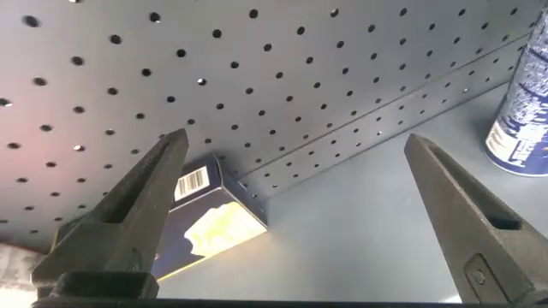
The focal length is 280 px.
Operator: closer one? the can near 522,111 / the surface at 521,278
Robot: surface at 521,278
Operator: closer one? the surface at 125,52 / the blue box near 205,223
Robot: surface at 125,52
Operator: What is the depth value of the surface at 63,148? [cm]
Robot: 18.1
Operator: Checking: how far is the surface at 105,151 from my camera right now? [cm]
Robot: 19.4
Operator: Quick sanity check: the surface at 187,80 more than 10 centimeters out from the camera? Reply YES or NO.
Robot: YES
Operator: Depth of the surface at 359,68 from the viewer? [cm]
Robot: 21.5
